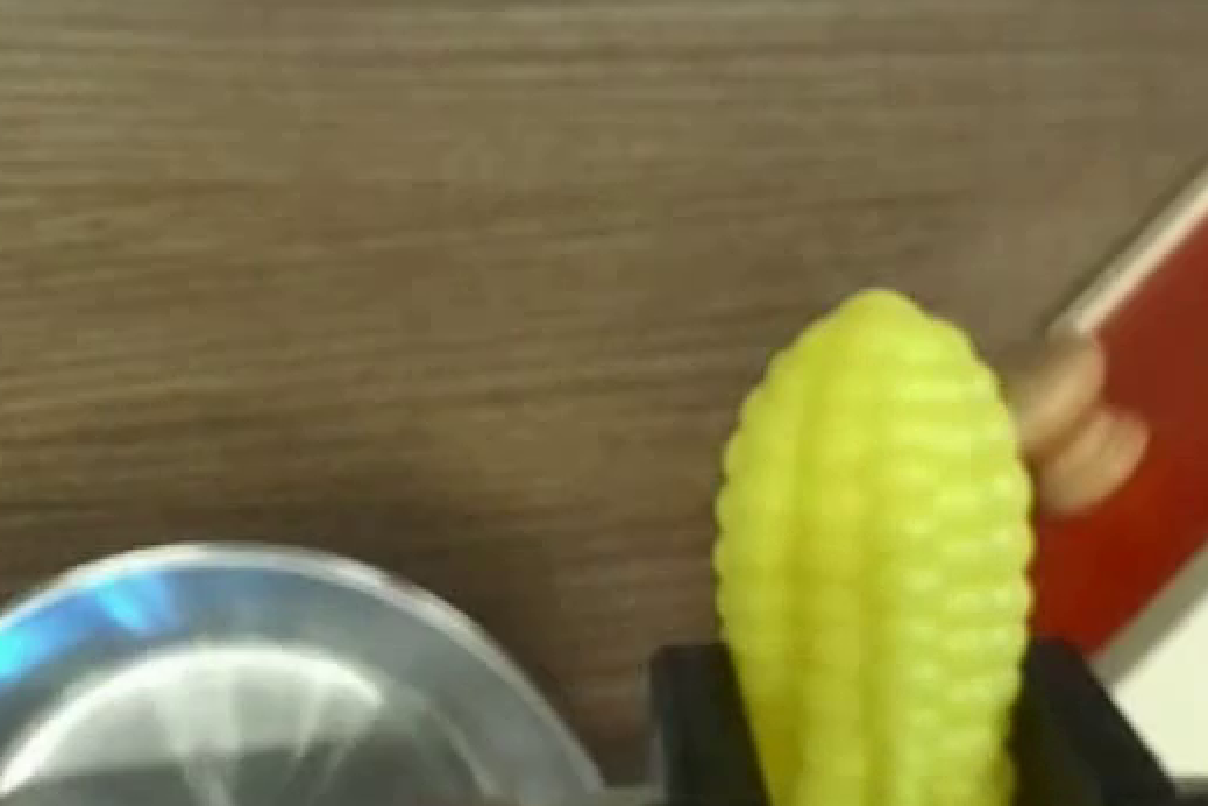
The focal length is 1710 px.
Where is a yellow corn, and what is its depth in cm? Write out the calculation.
Pixel: (871, 555)
Opposite edges: (745, 705), (1008, 711)
Apparent span = √((1008 − 745)² + (711 − 705)²) = 263 px
Actual span ≈ 2.5 cm
Depth = focal length × actual span / apparent span = 1710 × 2.5 / 263 = 16.3 cm
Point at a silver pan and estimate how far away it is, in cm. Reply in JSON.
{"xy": [231, 702], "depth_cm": 31.8}
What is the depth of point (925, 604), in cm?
15.7
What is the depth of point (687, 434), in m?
0.319
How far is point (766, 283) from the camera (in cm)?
31.4
